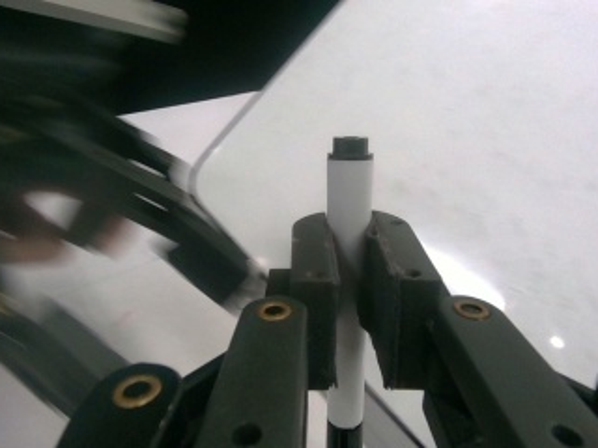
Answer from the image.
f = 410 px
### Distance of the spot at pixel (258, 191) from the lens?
29.8 centimetres

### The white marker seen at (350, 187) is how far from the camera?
8.9 centimetres

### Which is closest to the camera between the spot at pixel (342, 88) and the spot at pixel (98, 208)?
the spot at pixel (98, 208)

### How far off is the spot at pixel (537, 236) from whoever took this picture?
20.3 centimetres

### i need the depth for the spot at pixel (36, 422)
21.4 centimetres

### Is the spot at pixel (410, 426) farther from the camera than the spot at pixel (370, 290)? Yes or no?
yes

